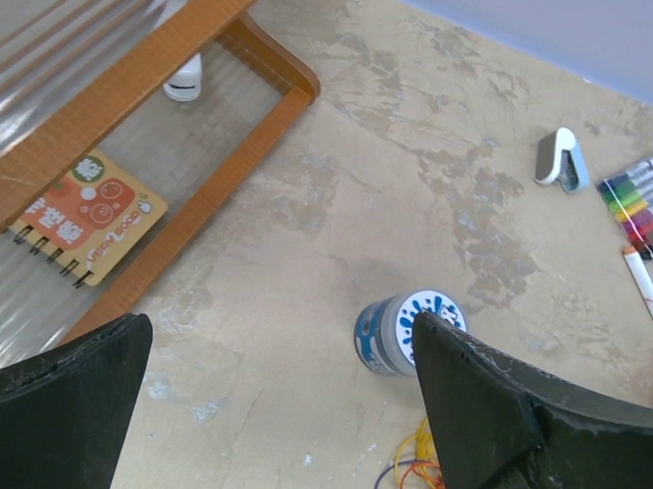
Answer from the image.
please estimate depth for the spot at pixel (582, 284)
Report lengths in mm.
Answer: 471 mm
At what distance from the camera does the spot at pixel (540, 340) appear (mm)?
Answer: 435 mm
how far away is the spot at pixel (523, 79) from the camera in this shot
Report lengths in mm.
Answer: 525 mm
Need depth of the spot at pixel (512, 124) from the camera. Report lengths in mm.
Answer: 499 mm
